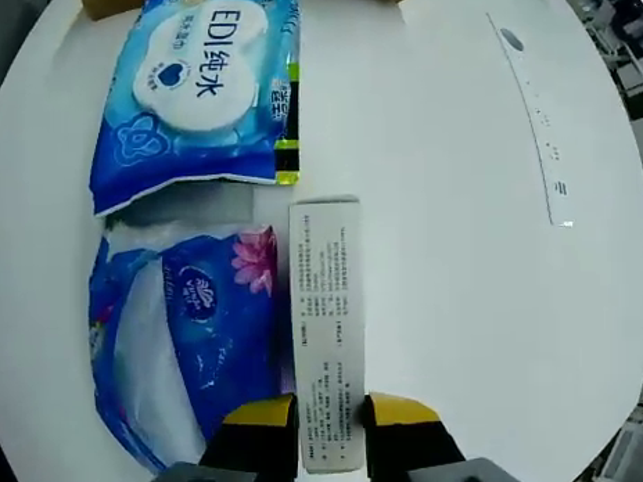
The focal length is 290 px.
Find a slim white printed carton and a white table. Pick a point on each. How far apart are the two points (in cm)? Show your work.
Slim white printed carton: at (327, 328), depth: about 11.1 cm
White table: at (469, 218), depth: about 20.1 cm
Difference in the image plane: about 12.1 cm
Depth difference = 20.1 - 11.1 = 9.0 cm
Distance = sqrt(difference in the image plane^2 + depth difference^2) = sqrt(12.1^2 + 9.0^2) = 15.1 cm
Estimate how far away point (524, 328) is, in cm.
21.7
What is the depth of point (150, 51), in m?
0.112
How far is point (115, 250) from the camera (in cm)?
11.2
